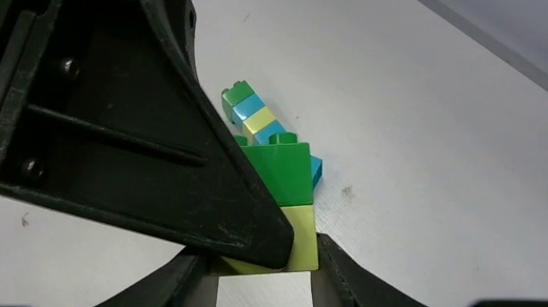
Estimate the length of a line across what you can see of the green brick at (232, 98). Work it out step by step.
Physical size ≈ 3.9 cm
Edge pixels: (223, 110), (246, 82)
Size in pixels = √((246 − 223)² + (110 − 82)²) = 36 px
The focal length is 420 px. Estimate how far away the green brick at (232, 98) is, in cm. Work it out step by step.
Distance = focal length × physical size ÷ size in pixels = 420 × 3.9 ÷ 36 = 45.5 cm
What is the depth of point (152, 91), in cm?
11.7
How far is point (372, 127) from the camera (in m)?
0.465
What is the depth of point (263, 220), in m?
0.114
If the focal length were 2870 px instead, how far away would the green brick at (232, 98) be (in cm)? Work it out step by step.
Distance = focal length × physical size ÷ size in pixels = 2870 × 3.9 ÷ 36 = 310.9 cm
